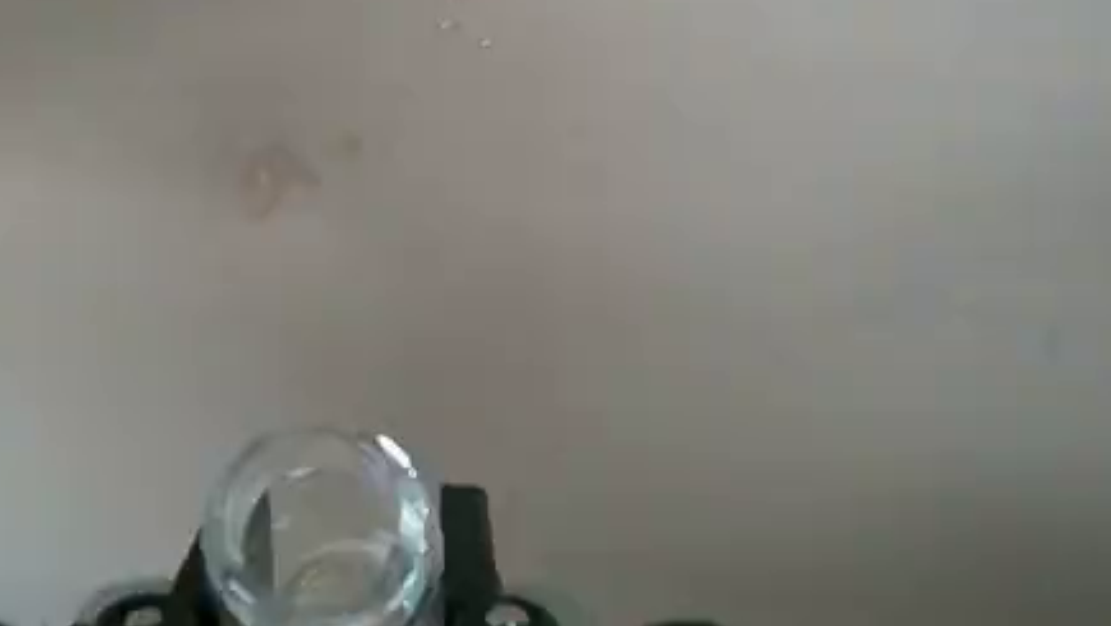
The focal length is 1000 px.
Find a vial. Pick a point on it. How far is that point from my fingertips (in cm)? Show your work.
Where the fingertips would meet: pixel (355, 537), depth ≈ 15.6 cm
Vial: pixel (338, 502), depth ≈ 13.4 cm
Ahead = object depth − fingertip depth = 13.4 − 15.6 = -2.2 cm
Right of the fingertips ≈ -0.1 cm
Down from the fingertips ≈ -1.2 cm
Distance = √(ahead² + right² + down²) = √((-2.2)² + (-0.1)² + (-1.2)²) = 2.5 cm
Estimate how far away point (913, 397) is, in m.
0.31
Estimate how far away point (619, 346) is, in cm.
32.5
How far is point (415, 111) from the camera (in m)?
0.35
